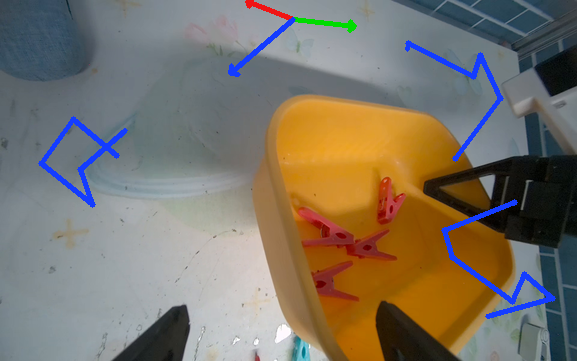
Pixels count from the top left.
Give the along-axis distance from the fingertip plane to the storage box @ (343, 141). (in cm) 13.0 centimetres
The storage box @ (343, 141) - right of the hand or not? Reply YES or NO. YES
